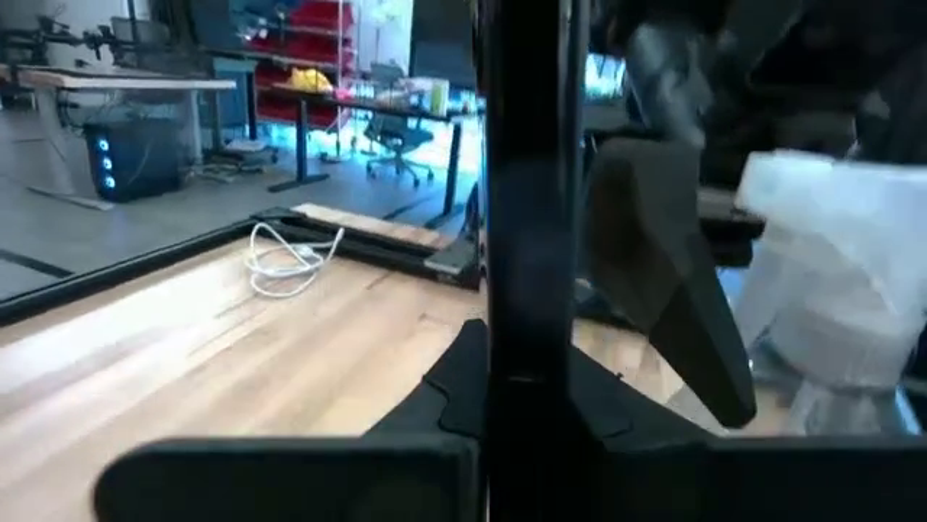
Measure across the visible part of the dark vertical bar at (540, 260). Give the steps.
Actual size ≈ 1.2 cm
Endpoints: (489, 261), (574, 260)
Size in pixels = √((574 − 489)² + (261 − 260)²) = 85 px
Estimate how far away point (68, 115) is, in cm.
322.2
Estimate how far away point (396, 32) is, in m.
3.77
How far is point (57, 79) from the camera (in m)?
3.10
